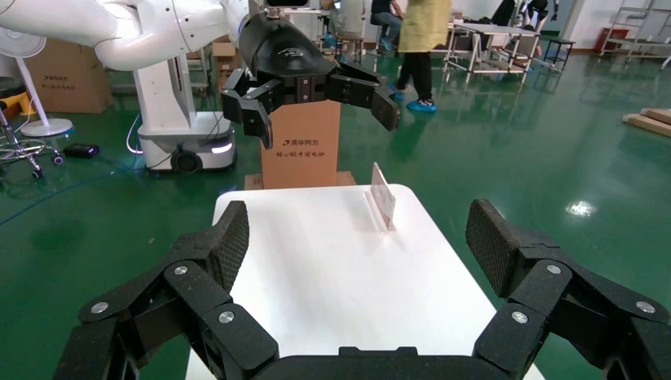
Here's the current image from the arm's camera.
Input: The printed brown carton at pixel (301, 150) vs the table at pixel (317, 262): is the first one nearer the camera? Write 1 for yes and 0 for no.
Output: 0
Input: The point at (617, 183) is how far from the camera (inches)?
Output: 93.9 in
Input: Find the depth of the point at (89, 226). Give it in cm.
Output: 186.9 cm
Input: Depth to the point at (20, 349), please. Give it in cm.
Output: 128.3 cm
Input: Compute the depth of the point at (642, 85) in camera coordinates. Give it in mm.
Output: 4172 mm
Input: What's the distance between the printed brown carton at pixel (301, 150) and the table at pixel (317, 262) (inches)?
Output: 37.5 in
